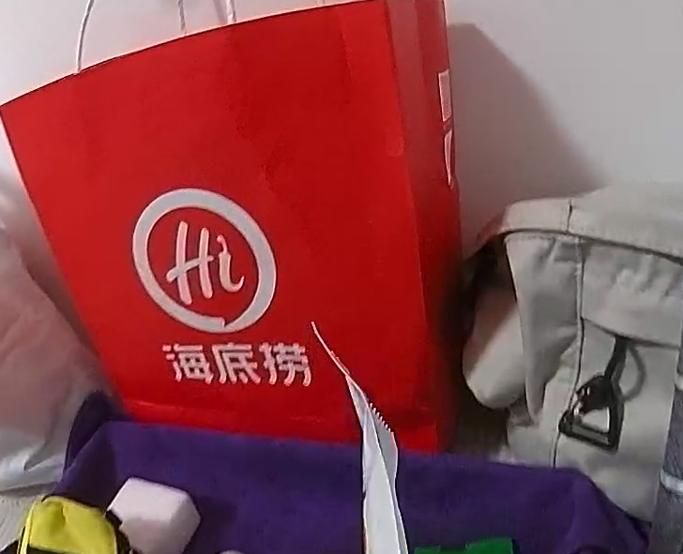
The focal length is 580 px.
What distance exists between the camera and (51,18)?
1.225 feet

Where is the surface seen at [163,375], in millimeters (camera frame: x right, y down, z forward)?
(-114, 58, 354)

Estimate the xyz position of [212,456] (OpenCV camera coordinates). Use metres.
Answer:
(-0.084, 0.111, 0.352)

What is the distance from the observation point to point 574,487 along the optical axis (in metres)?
0.270

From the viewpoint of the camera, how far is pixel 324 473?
0.326 metres

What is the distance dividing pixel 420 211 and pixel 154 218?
5.34 inches

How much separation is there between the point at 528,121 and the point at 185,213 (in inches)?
8.14

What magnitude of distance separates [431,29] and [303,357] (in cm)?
18.7

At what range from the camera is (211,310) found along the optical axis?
1.025ft

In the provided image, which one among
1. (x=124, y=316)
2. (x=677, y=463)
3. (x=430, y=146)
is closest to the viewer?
(x=677, y=463)

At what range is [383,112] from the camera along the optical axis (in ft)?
0.791

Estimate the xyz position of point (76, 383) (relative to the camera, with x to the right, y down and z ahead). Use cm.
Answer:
(-19.7, 6.9, 39.3)

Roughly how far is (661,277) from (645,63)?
149 millimetres

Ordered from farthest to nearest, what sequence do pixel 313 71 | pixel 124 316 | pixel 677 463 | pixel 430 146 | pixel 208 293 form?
pixel 124 316 → pixel 208 293 → pixel 430 146 → pixel 313 71 → pixel 677 463

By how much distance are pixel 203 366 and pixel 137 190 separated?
0.114 meters

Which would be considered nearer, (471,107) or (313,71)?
(313,71)

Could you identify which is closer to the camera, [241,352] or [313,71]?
[313,71]

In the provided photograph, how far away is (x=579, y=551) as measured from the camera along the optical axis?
23.7 centimetres

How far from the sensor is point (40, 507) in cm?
27.2

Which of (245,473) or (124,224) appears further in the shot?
(245,473)

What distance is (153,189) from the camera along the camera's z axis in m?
0.286

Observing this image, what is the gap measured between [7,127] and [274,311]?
197 mm

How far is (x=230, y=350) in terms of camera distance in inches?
12.74
